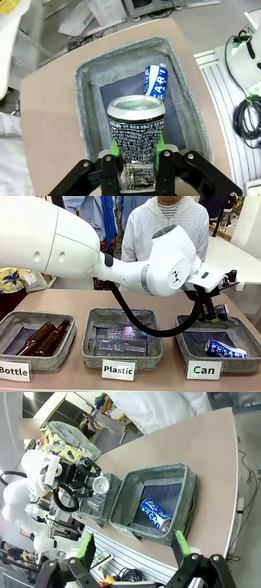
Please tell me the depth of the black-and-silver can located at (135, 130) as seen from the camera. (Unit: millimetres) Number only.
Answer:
106
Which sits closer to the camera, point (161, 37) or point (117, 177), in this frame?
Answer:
point (117, 177)
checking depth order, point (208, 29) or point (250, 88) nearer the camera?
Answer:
point (250, 88)
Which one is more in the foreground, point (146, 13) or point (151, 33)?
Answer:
point (151, 33)
